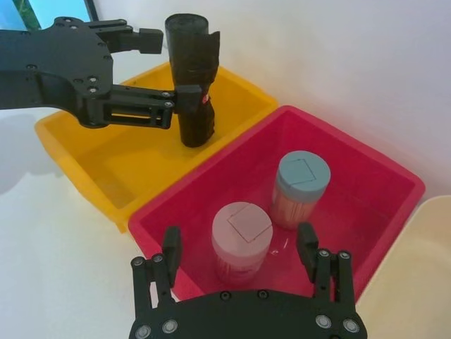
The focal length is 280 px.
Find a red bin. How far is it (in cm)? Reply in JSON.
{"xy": [395, 190], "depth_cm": 30.2}
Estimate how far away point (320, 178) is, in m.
0.263
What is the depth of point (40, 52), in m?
0.158
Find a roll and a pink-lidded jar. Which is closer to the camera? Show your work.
Roll: pixel (189, 49), depth ≈ 27.2 cm
Pink-lidded jar: pixel (242, 228), depth ≈ 22.8 cm
Depths: 22.8 < 27.2
Closer to the camera: pink-lidded jar
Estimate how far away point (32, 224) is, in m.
0.321
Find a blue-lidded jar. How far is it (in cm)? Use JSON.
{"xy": [301, 177], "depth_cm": 26.3}
